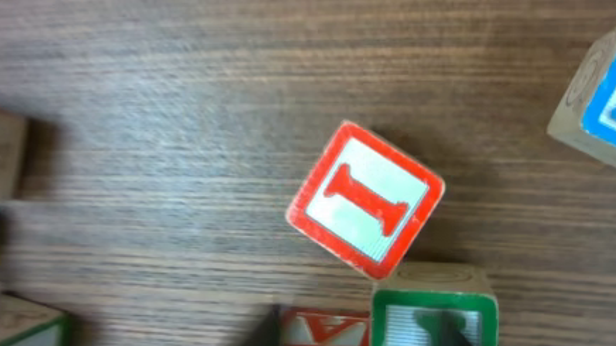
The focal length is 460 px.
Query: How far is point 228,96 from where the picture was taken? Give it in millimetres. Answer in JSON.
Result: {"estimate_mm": 154}
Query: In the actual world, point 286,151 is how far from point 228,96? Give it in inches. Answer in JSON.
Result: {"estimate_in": 1.1}
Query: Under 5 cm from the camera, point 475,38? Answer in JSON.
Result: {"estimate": false}
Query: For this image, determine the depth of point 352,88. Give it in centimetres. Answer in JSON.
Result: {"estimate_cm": 14.2}
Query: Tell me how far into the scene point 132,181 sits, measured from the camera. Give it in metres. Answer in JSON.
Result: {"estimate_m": 0.163}
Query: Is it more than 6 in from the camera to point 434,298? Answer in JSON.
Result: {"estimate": false}
